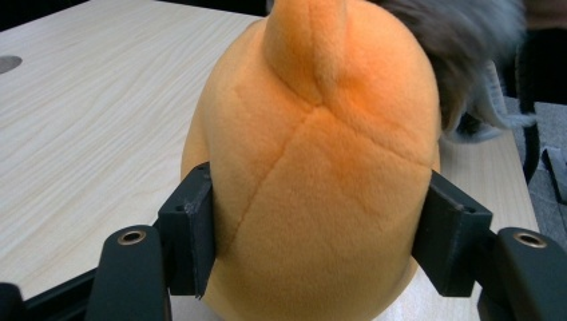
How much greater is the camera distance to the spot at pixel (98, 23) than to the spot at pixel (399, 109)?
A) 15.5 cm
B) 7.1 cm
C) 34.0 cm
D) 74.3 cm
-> C
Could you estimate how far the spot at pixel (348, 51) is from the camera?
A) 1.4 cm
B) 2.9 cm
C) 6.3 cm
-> C
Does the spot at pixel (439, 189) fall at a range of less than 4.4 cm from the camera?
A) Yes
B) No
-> B
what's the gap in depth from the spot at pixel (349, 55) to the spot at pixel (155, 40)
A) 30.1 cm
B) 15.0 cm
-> A
